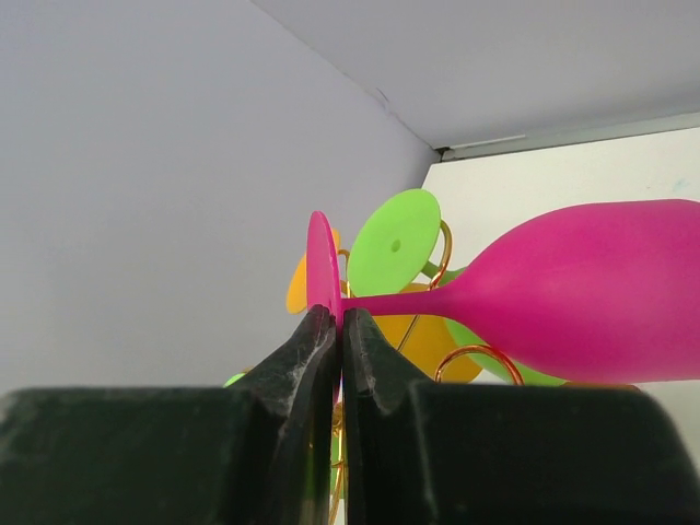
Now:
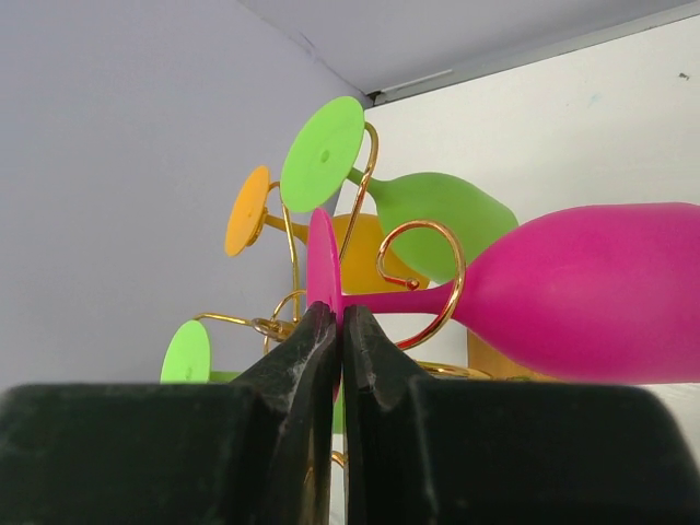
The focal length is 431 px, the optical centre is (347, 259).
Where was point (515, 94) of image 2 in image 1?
[590, 169]
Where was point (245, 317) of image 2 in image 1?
hidden
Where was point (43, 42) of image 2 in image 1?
[148, 89]
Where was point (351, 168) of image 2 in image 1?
[426, 262]
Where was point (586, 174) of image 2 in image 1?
hidden
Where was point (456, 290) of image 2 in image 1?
moved
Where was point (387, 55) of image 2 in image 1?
[461, 116]
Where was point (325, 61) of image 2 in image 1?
[398, 116]
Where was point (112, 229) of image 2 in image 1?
[181, 259]
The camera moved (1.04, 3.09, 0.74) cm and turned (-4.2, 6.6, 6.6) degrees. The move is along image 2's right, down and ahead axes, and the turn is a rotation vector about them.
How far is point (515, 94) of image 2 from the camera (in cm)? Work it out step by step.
In image 1: (590, 169)
Lens distortion: small
Corrected for the turn = (590, 169) rotated by (4.2, -6.6, -6.6) degrees = (519, 118)
Disparity in y = 118 - 94 = 24 px
Pixels from centre = 118 - 259 = -141 px
Depth = (focal length × move down - pixels from centre × move ahead) / disparity = (431 × 3.09 - (-141) × 0.74) / 24 = (1331.79 - (-104.34)) / 24 = 1436.13 / 24 = 59.8 cm
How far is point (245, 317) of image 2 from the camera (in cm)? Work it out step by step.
In image 1: hidden, so can't triangulate
Depth by eye ≈ 76.2 cm
